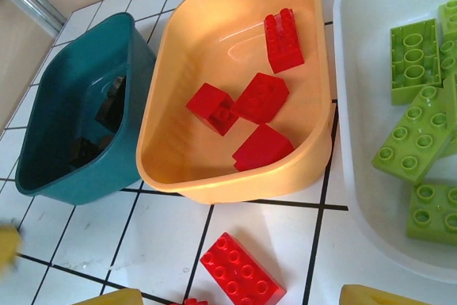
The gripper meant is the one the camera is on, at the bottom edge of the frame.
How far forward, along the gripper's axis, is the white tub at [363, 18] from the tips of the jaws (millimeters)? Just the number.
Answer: 227
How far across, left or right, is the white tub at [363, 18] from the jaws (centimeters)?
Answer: right by 10.7
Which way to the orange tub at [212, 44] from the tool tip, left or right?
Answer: left
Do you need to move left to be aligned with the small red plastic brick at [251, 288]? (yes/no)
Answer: No
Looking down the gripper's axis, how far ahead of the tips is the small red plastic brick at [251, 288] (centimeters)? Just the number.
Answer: 9.8
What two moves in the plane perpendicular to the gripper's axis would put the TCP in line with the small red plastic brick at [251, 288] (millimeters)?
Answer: right by 11; down by 89
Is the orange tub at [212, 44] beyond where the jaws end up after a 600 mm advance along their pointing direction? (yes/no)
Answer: No
